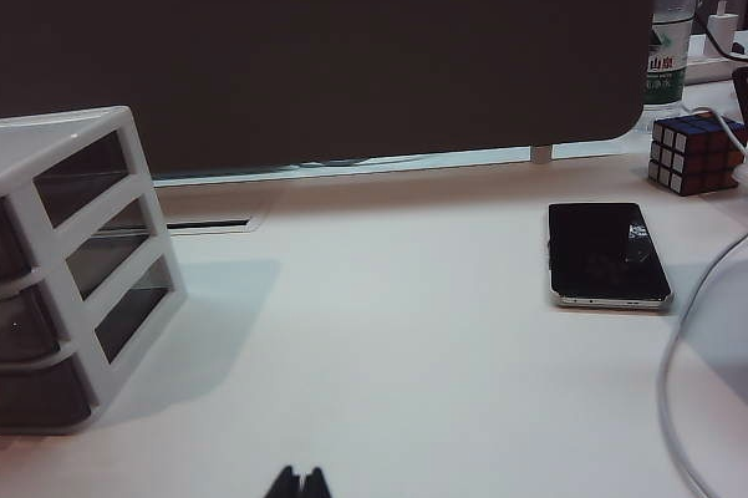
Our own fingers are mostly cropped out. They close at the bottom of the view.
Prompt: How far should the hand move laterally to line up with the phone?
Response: right by 0.196 m

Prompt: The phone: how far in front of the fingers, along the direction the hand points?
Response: 0.329 m

